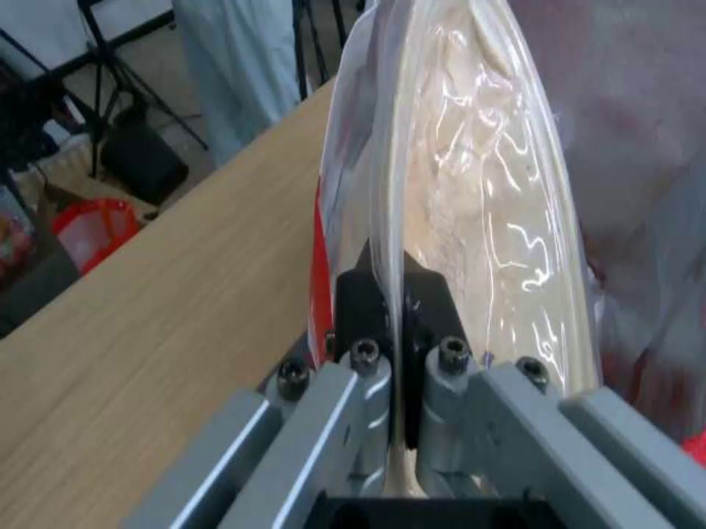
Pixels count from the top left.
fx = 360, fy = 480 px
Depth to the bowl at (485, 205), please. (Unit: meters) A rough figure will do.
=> 0.18 m.
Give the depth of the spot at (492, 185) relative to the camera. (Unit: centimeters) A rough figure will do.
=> 18 cm.
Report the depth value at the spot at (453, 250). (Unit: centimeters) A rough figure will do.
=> 18 cm.
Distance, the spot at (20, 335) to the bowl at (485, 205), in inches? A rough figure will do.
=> 22 in.
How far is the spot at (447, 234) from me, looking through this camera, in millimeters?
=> 177 mm.
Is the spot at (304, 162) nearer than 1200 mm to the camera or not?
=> Yes.
